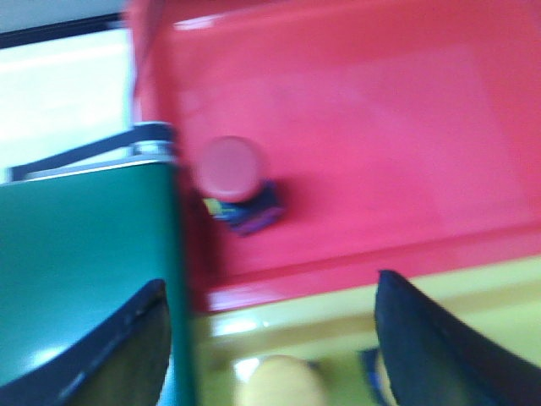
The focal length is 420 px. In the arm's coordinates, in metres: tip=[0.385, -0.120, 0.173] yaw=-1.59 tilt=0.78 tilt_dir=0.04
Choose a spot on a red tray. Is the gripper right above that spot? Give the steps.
Red tray: at (380, 127)
Spot straight below the gripper: (295, 345)
Gap right in the image ≈ 0.071 m
Gap up in the image ≈ 0.150 m
Image right, in the arm's axes = (cos(yaw), sin(yaw)) = (cos(-1.59), sin(-1.59)) = (-0.019, -1.000)
Image up, in the arm's axes = (-sin(yaw), cos(yaw)) = (1.000, -0.019)
Move = gap right × image right + gap up × image up = 0.071 × (-0.019, -1.000) + 0.150 × (1.000, -0.019) = (0.149, -0.074) m
Target = tip + move = (0.385, -0.120) + (0.149, -0.074) = (0.534, -0.194) m
Distance to move = √(0.149² + (-0.074)²) = 0.166 m
Lined up (within 0.02 m)? 0.166 ≥ 0.02, so no
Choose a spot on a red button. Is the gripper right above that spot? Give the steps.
Red button: at (235, 181)
Spot straight below the gripper: (295, 345)
Gap right in the image ≈ -0.025 m
Gap up in the image ≈ 0.077 m
Image right, in the arm's axes = (cos(yaw), sin(yaw)) = (cos(-1.59), sin(-1.59)) = (-0.019, -1.000)
Image up, in the arm's axes = (-sin(yaw), cos(yaw)) = (1.000, -0.019)
Move = gap right × image right + gap up × image up = -0.025 × (-0.019, -1.000) + 0.077 × (1.000, -0.019) = (0.077, 0.024) m
Target = tip + move = (0.385, -0.120) + (0.077, 0.024) = (0.462, -0.096) m
Distance to move = √(0.077² + 0.024²) = 0.081 m
Lined up (within 0.02 m)? 0.081 ≥ 0.02, so no
